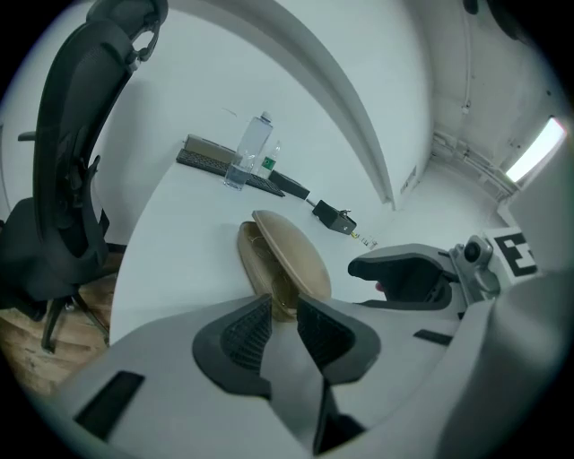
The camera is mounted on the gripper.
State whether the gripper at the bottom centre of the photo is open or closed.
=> Partly open
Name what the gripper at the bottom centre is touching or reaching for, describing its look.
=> A beige, partly open clamshell case
Looking at this photo, what's the depth of the case at pixel (282,255), in mm? Digits only.
=> 129
Measure the case at pixel (282,255) to pixel (328,135), straight line. (in mm) Digits only.
=> 983
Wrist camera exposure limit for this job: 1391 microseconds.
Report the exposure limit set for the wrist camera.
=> 1391 microseconds
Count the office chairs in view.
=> One
